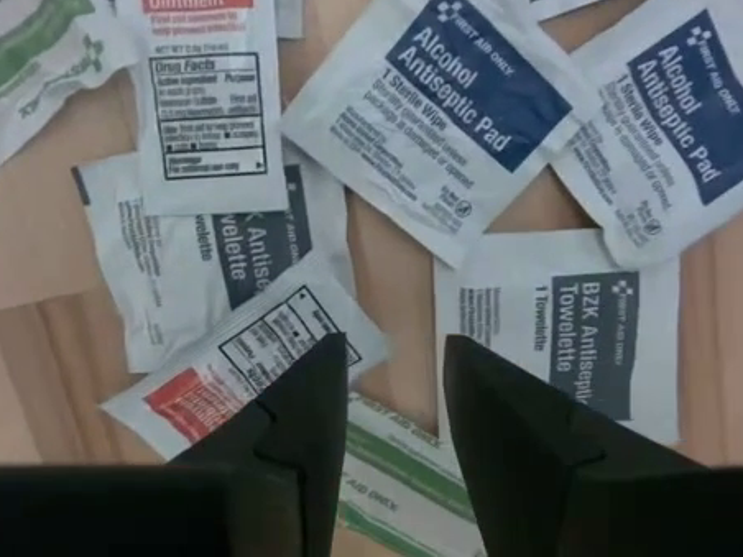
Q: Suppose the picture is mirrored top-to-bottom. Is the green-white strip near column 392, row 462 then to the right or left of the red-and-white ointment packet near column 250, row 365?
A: Right
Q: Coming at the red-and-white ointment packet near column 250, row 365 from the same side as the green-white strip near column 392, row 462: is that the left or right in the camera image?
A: Right
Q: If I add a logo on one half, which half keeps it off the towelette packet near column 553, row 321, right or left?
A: Left
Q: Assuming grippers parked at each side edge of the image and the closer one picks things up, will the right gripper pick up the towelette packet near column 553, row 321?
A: Yes
